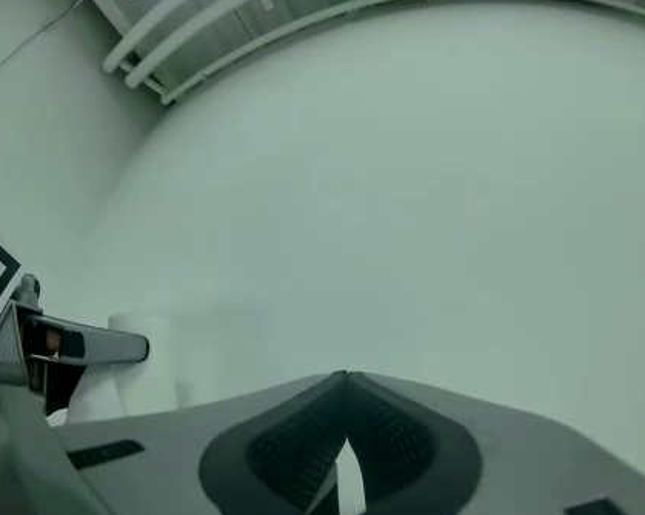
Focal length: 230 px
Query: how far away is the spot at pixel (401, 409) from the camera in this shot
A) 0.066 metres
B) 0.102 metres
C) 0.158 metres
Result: A) 0.066 metres
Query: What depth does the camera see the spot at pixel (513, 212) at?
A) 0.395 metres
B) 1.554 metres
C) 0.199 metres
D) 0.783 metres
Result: C) 0.199 metres
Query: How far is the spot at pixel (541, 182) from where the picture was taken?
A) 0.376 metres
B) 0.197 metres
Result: B) 0.197 metres
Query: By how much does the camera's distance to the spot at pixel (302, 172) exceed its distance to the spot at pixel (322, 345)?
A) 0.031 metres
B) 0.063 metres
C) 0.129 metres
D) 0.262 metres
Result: C) 0.129 metres
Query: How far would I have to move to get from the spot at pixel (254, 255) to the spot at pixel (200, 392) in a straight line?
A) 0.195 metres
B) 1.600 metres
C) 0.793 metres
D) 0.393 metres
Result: A) 0.195 metres
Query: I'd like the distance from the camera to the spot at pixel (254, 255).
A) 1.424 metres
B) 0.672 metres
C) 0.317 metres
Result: C) 0.317 metres
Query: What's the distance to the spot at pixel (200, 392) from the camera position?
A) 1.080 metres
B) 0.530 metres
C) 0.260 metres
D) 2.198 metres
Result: C) 0.260 metres
